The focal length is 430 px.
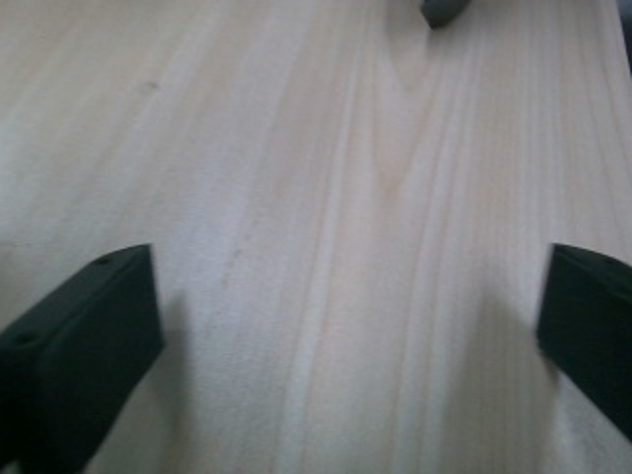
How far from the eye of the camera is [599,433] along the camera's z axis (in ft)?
0.25

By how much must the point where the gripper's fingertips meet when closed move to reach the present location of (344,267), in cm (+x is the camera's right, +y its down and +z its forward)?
(-0.1, 0.1, -0.8)

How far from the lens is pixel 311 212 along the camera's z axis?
0.11 m

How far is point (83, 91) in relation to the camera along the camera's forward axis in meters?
0.13

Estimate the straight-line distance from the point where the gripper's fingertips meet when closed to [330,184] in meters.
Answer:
0.02

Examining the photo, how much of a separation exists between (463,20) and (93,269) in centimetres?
15.1

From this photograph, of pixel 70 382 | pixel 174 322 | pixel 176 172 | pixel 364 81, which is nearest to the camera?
pixel 70 382

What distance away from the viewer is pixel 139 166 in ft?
0.38

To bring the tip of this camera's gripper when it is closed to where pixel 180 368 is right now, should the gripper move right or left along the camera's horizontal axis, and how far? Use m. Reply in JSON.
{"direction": "left", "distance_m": 0.034}

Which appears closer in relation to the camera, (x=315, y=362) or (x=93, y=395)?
(x=93, y=395)

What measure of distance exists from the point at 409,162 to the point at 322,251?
0.126 feet

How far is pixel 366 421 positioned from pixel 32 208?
97 mm

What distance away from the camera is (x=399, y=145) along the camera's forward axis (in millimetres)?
126

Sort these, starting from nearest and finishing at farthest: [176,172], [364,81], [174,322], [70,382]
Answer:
[70,382], [174,322], [176,172], [364,81]

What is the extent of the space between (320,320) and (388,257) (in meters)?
0.02

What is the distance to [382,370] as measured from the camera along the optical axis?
3.67 inches

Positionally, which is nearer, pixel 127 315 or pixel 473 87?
pixel 127 315

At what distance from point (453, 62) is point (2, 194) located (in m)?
0.14

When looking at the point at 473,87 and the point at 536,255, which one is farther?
the point at 473,87

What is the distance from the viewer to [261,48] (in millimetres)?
143

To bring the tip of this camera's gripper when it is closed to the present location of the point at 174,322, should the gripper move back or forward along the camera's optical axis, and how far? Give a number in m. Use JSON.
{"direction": "back", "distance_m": 0.021}

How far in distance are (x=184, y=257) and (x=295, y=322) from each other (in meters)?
0.03

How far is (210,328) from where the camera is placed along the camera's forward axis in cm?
9.5

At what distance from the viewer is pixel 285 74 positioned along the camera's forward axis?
0.452 feet

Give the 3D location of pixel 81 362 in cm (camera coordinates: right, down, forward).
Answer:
(-3.6, 1.9, 6.4)

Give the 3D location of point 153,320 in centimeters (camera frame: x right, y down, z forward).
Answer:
(-3.2, 1.7, 8.4)

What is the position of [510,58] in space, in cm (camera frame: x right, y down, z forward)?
(6.7, -6.1, 14.8)
